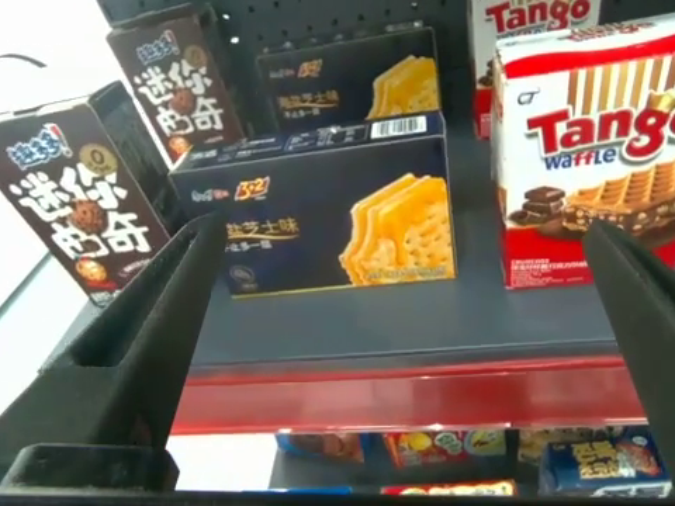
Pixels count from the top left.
Estimate the distance from the camera to the wafer box @ <616, 141>. (in inches) Just the number.
8.4
Estimate the distance from the camera to the spot at <315, 302>. (in inches) Just the number.
12.5
Estimate the distance from the camera to the spot at <452, 49>. (in inches) Just the number.
16.7
Estimate the distance from the camera to the spot at <197, 141>. (in inches) Just the number.
18.2
Estimate the distance from the camera to the spot at <575, 191>. (in inches) Just the number.
9.2
Estimate the distance from the camera to the spot at <288, 145>. (in inches) Just the number.
10.6
Identify whichever of the spot at <546, 266> and the spot at <263, 83> lies farther from the camera.
spot at <263, 83>
Please give distance of the spot at <575, 191> from the wafer box @ <616, 141>. (in inches) Just the number.
1.2
